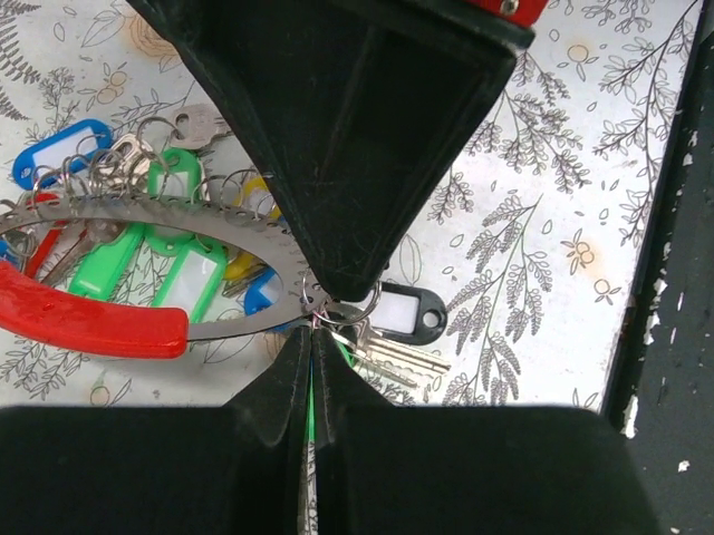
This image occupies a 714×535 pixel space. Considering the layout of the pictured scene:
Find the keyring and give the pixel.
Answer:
(70, 318)

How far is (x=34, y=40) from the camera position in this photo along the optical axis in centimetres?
23.1

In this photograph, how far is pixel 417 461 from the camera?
3.3 cm

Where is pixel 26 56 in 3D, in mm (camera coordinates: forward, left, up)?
(228, 166, 106)

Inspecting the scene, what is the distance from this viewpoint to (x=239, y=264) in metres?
0.191

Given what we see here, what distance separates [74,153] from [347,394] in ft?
0.617

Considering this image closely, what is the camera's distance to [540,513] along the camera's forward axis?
0.103 feet

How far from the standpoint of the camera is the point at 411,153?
94 millimetres

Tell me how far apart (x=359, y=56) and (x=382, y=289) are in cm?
11.6

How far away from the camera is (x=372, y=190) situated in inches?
4.09

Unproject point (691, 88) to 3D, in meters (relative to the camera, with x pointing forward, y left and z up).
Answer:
(0.217, -0.144, 0.077)

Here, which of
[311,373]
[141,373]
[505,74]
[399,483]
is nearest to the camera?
[399,483]

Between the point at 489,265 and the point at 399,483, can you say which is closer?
the point at 399,483

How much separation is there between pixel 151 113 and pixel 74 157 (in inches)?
1.58

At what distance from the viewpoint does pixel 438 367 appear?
7.26 inches

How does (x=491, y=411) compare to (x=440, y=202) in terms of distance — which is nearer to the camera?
(x=491, y=411)

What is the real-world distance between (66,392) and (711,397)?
0.798 feet

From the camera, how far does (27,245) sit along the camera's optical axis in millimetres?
190
